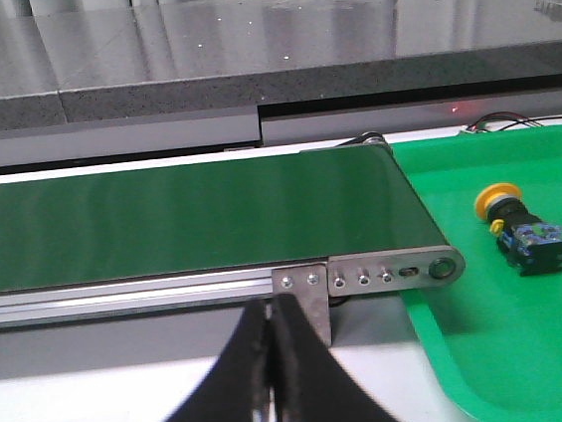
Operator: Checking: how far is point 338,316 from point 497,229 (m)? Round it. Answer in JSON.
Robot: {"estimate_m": 0.14}
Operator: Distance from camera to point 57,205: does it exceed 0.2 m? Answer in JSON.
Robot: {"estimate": true}
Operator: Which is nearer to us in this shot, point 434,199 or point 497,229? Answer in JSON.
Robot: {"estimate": "point 497,229"}
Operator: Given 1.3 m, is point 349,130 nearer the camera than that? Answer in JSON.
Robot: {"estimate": true}
